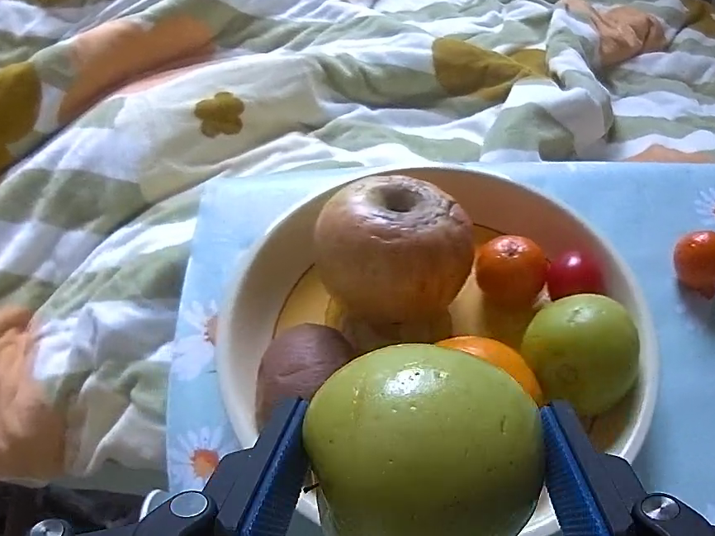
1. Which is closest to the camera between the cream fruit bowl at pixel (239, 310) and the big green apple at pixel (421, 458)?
The big green apple.
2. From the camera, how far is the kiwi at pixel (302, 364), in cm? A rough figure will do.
The depth is 20 centimetres.
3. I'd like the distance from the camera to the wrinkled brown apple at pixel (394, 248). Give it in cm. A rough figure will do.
Around 20 centimetres.
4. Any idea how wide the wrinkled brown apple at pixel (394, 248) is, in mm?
That'd be about 68 millimetres.
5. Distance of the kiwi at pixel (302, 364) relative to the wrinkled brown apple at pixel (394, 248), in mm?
It comes to 59 millimetres.
